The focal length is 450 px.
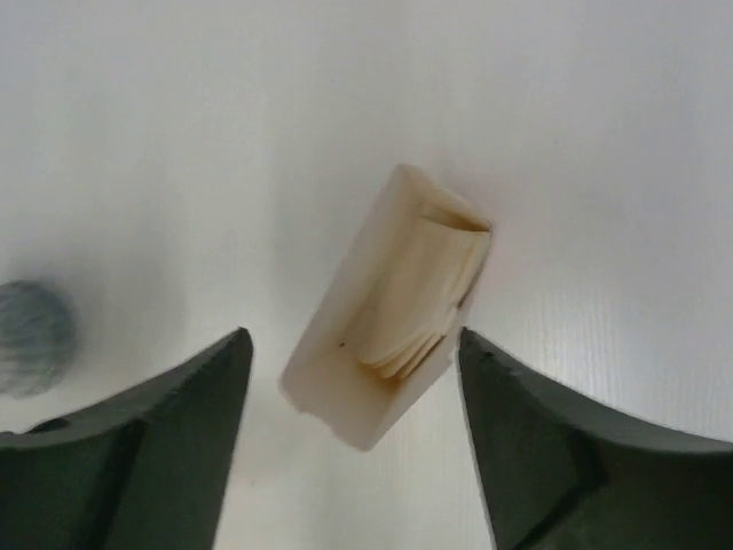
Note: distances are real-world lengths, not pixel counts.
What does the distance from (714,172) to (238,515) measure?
1.462 ft

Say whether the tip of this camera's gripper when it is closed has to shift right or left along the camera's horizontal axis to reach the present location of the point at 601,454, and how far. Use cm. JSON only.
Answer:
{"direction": "right", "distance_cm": 3.8}

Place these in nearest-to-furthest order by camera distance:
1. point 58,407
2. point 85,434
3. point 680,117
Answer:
point 85,434 < point 680,117 < point 58,407

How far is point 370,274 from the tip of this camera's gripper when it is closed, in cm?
20.5

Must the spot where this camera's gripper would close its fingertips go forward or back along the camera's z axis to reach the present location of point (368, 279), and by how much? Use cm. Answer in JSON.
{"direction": "forward", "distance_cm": 20.4}

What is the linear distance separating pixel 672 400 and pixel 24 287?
54.7 cm

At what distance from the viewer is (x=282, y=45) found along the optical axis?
1.209 ft

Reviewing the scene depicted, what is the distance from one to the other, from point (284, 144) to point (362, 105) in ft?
0.23

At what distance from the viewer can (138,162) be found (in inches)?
15.82

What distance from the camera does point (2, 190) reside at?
43.9 cm

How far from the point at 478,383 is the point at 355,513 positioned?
0.28 metres

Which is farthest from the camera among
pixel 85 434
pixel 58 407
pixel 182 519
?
pixel 58 407

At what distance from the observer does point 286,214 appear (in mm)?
369

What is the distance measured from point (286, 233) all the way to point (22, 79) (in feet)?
1.04

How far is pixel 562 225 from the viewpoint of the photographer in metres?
0.32

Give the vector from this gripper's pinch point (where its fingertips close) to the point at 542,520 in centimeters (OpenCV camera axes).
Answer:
(3.7, 2.6, -6.4)

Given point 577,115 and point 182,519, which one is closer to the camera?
point 182,519

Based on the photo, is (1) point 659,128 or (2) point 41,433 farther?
(1) point 659,128

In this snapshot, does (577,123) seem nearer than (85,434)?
No

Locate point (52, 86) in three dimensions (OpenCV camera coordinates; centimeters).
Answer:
(-30.0, -18.4, 42.4)

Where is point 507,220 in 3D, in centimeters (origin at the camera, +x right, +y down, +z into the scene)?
(10.4, -4.3, 32.8)

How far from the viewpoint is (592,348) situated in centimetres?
31.5

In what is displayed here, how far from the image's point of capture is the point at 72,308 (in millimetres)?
420

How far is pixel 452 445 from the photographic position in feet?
1.11

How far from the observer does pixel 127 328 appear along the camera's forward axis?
40.5 centimetres

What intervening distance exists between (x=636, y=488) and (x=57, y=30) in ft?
1.82

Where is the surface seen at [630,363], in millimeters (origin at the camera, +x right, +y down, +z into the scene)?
(184, 59, 309)
